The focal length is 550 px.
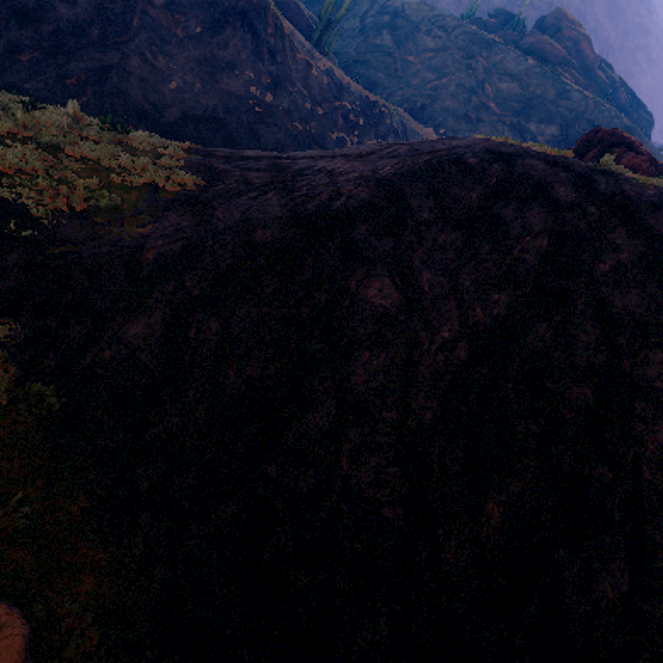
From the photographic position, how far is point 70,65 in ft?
73.9

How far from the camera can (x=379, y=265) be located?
979cm

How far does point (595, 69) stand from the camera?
54.4 metres

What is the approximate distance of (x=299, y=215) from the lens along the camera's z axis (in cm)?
1101

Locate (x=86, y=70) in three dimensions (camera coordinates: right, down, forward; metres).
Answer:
(-8.81, -9.44, 22.74)

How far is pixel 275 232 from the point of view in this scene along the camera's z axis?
10533 millimetres

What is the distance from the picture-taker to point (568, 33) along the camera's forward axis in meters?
53.3

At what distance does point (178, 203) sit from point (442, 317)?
20.0 ft

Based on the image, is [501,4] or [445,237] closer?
[445,237]

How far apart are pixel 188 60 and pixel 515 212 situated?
65.6ft

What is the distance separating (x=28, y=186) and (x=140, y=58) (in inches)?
639

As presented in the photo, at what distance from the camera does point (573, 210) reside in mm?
10086

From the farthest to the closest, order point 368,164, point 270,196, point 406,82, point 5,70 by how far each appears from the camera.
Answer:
point 406,82 > point 5,70 > point 368,164 > point 270,196

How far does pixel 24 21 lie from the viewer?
73.0ft

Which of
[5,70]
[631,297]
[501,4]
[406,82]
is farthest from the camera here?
[501,4]

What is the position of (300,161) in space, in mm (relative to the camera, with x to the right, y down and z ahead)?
(-667, -4285, 14797)

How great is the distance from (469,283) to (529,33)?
55.4 metres

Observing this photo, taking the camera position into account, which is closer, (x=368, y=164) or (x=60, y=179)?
(x=60, y=179)

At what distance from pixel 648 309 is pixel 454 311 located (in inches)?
117

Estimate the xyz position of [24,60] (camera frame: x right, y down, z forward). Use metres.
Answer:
(-10.49, -9.29, 21.89)

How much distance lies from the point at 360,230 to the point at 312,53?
28208mm

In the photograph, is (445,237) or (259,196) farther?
(259,196)

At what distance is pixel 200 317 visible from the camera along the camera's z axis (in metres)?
8.98
